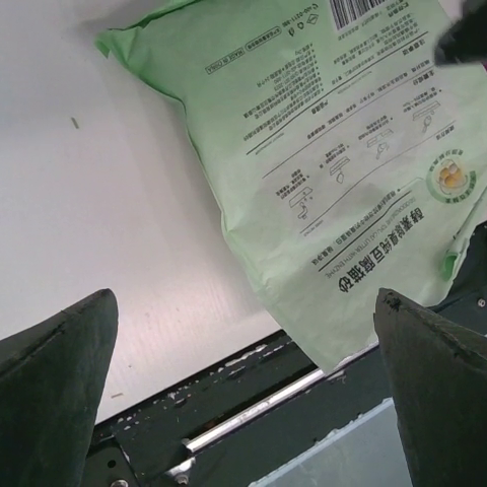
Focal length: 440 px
Operator: Check: the bag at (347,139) lies to the left of the end effector? Return a boolean.
Robot: False
Operator: Please tell me the depth of the bag as seen from the camera. I need it in centimetres.
Robot: 33.4 centimeters
